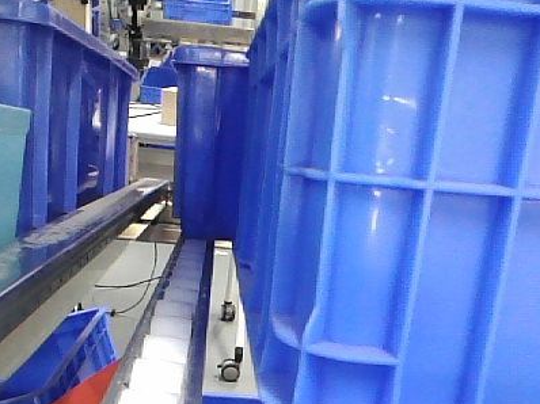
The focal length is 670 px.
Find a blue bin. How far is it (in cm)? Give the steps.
Pixel: (213, 75)
Opposite edges: (210, 48), (210, 239)
Apparent size = 239 - 48 = 191 px
Physical size ≈ 17.9 cm
Distance = focal length * physical size / apparent size = 670 * 17.9 / 191 = 62.8 cm
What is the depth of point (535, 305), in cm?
23.0
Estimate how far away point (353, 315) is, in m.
0.228
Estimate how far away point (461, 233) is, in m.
0.218
